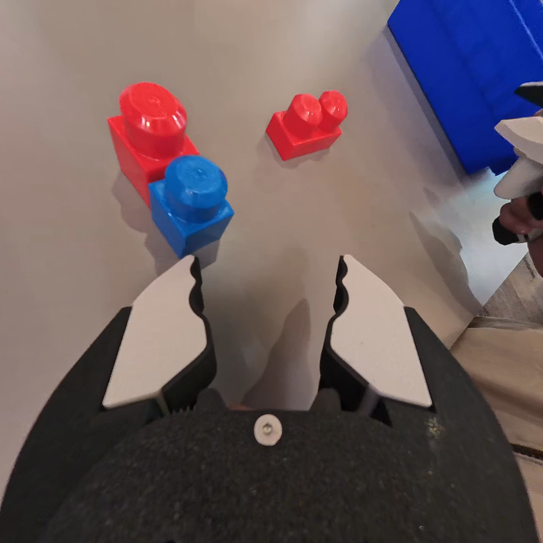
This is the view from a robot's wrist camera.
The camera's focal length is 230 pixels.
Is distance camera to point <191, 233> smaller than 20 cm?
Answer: Yep
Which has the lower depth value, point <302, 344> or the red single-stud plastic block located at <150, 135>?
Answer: The red single-stud plastic block located at <150, 135>
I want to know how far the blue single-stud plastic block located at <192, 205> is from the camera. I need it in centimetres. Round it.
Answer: About 10 cm
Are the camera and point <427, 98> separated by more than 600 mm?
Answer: Nope
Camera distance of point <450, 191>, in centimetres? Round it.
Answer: About 30 cm
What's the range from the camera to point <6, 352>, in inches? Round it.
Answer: About 4 in
